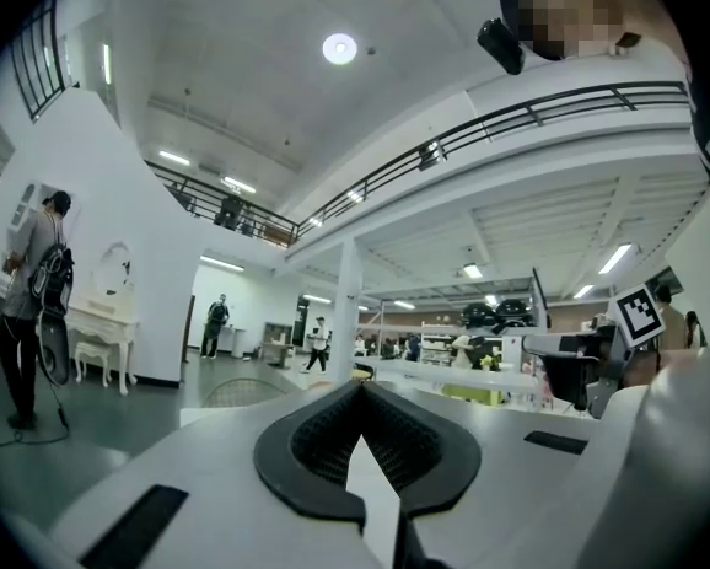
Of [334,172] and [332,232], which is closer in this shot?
[332,232]

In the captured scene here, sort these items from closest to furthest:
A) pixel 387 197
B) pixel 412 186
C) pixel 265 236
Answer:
pixel 412 186 < pixel 387 197 < pixel 265 236

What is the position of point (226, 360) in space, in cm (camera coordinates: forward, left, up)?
(357.7, 293.6, -172.5)

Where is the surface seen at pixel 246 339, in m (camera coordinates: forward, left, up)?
(4.448, 2.907, -1.466)

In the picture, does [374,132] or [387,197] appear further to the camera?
[374,132]

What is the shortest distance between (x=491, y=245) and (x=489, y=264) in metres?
0.456

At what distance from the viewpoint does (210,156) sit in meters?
4.695

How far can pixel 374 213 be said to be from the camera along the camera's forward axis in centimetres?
242.5

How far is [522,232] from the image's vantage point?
2.129m

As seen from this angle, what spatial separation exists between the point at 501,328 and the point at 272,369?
428.4 centimetres

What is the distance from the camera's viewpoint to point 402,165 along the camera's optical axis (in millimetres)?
2539

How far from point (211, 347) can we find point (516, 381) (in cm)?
535.9

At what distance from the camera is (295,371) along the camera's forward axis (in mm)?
4409

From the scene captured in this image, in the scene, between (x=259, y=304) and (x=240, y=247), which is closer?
(x=240, y=247)

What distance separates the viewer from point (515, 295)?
5.320 feet

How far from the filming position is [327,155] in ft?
15.162

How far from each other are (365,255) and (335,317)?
1.457 metres

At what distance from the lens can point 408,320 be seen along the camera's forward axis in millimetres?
6915

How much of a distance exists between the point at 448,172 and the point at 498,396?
3.052 m

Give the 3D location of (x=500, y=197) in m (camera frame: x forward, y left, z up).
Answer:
(1.452, -1.422, 0.868)

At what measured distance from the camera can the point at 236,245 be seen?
3835 mm

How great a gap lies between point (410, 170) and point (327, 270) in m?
3.355

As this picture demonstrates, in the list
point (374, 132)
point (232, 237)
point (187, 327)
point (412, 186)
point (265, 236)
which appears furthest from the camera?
point (265, 236)
